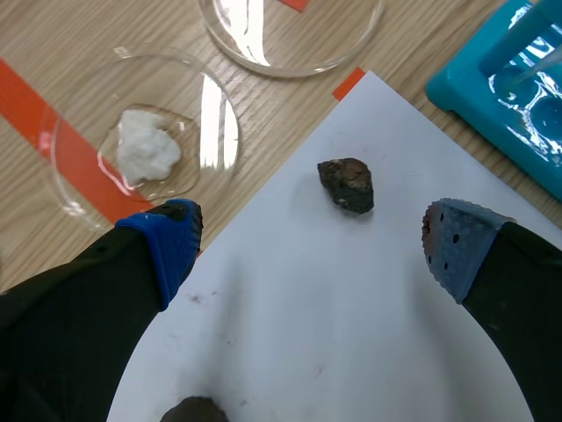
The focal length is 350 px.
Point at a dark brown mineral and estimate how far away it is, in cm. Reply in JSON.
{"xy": [347, 185], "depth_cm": 14.0}
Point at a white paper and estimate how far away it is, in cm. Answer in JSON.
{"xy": [351, 334], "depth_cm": 15.3}
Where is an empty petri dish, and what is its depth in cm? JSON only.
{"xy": [351, 45], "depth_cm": 16.7}
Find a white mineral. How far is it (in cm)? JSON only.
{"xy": [147, 152], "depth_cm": 14.9}
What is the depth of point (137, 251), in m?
0.083
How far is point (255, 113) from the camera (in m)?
0.165
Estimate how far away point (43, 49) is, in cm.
17.1
